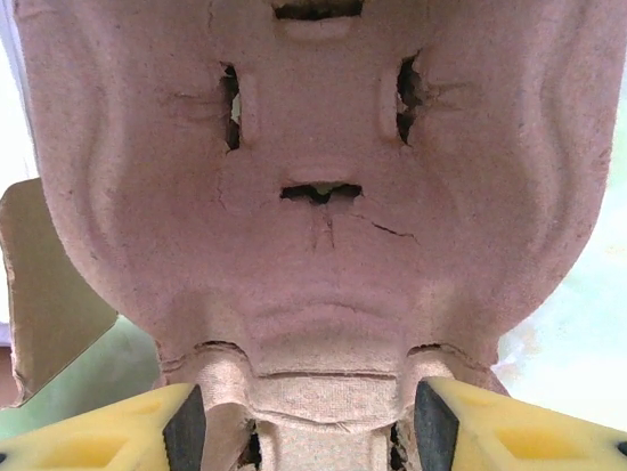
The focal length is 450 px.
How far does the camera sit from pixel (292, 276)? roughly 10.0 centimeters
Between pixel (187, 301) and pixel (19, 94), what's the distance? roughly 8.4 centimeters
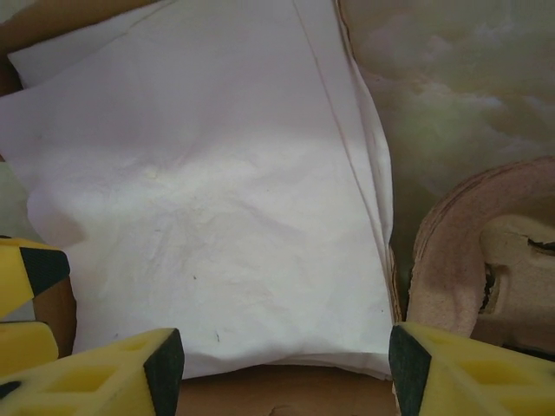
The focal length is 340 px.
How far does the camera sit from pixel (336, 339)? roughly 15.7 centimeters
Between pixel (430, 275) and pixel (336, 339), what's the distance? roughly 6.7 centimeters
